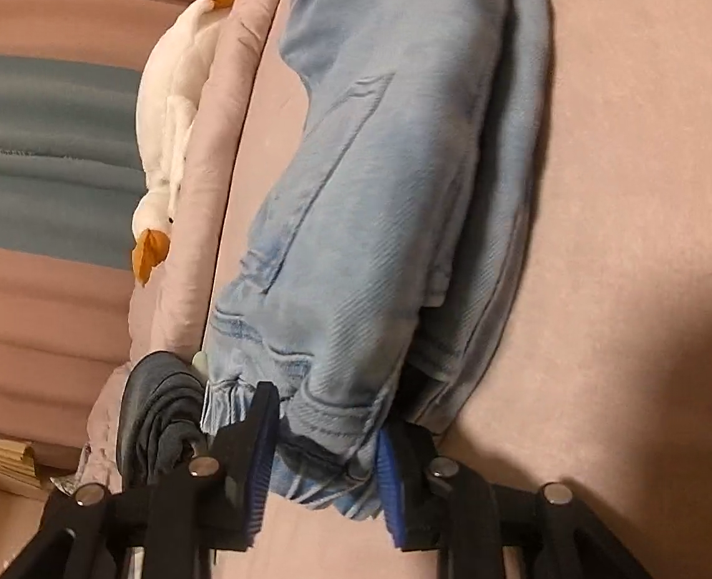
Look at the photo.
the spot at <251, 2> depth estimate (cm) ... 52.2
the spot at <495, 252> distance from lens (cm) ... 9.5
the spot at <216, 14> depth (from camera) (cm) ... 66.4
3D dist the spot at <251, 2> to the spot at <495, 252> (cm) ... 69.2
range the spot at <216, 14> to the spot at <492, 219> (cm) ... 90.1
